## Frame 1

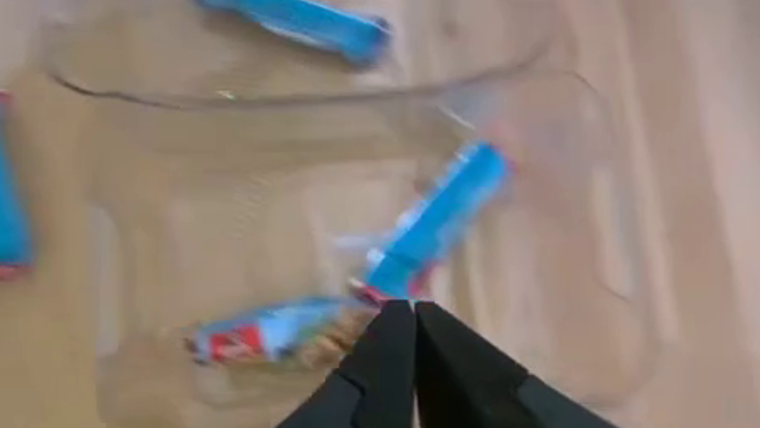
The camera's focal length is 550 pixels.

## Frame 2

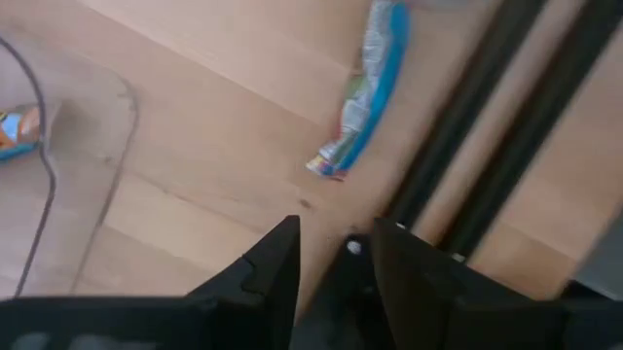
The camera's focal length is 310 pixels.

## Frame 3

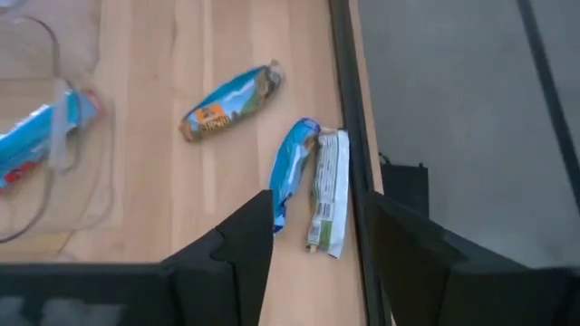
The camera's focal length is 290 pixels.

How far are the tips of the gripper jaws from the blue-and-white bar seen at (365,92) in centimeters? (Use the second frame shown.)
14.0 centimeters
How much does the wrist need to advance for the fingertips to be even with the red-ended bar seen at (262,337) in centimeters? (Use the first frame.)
18.4 centimeters
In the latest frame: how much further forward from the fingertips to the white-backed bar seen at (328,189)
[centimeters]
17.6 centimeters
